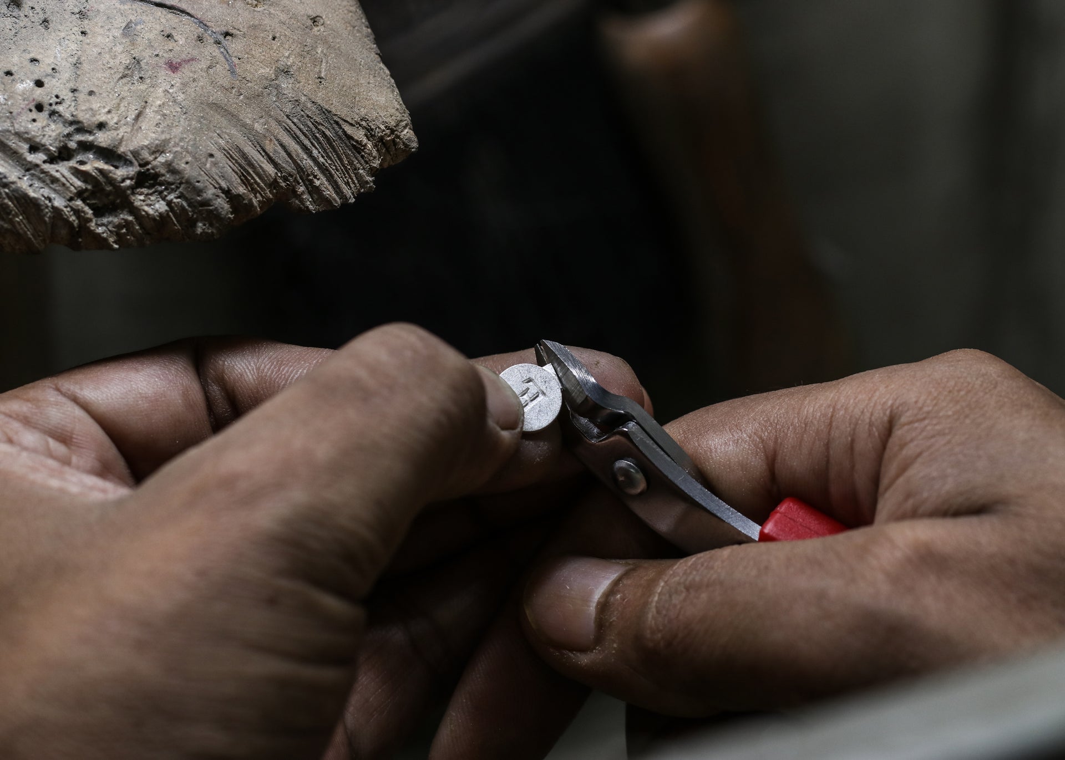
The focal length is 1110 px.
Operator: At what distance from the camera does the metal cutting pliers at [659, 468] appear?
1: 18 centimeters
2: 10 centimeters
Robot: 1
